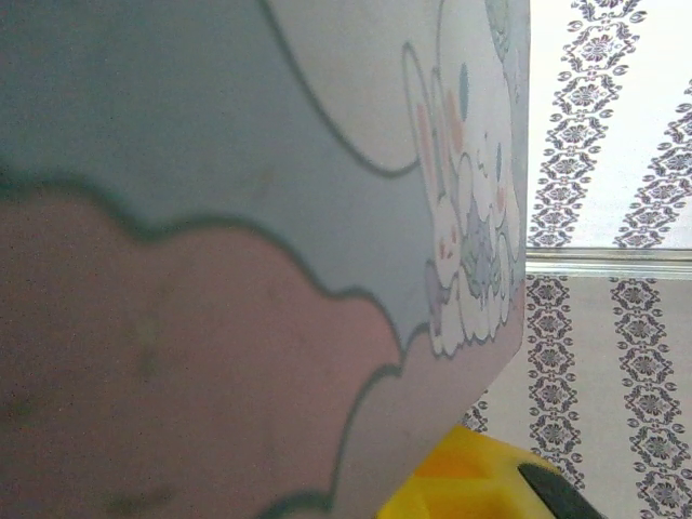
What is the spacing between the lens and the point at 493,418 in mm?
670

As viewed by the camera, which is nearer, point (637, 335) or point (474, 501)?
point (474, 501)

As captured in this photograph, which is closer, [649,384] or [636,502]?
[636,502]

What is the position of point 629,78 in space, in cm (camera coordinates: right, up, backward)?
(32.1, 20.4, -46.3)

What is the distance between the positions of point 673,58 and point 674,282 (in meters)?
0.417

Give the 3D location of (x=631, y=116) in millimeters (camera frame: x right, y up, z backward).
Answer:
(351, 176, -503)

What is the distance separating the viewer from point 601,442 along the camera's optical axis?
61.6 centimetres

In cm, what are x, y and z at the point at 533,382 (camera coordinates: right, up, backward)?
(31.5, -19.2, -68.3)

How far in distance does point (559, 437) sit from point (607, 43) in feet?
1.742

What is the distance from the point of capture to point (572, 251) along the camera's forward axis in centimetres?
74.3

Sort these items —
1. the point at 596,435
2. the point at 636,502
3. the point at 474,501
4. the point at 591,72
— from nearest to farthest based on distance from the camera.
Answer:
the point at 474,501, the point at 591,72, the point at 636,502, the point at 596,435

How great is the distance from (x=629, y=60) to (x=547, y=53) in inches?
3.30

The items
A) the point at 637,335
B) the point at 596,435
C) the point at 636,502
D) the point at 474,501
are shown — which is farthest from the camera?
the point at 637,335

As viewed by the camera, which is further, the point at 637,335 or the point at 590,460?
the point at 637,335

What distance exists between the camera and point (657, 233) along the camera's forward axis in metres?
0.670

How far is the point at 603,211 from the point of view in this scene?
2.143ft

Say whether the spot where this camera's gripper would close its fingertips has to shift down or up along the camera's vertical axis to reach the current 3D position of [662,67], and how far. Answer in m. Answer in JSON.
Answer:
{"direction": "up", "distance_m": 0.242}

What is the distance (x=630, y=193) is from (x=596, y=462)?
392 millimetres

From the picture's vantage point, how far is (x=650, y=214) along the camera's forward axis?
63.7cm

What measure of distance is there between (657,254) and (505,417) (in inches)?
14.71

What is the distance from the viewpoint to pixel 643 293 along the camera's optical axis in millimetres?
705

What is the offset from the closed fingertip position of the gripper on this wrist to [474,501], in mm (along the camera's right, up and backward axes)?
(18, 1, 34)

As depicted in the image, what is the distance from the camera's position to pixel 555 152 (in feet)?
1.877

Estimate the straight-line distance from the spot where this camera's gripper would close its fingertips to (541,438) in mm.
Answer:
668

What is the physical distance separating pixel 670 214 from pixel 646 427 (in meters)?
0.316

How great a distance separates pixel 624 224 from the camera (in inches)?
26.29

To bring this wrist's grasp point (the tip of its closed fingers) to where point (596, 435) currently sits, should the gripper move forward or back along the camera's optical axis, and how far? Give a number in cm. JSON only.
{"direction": "forward", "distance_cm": 52.9}
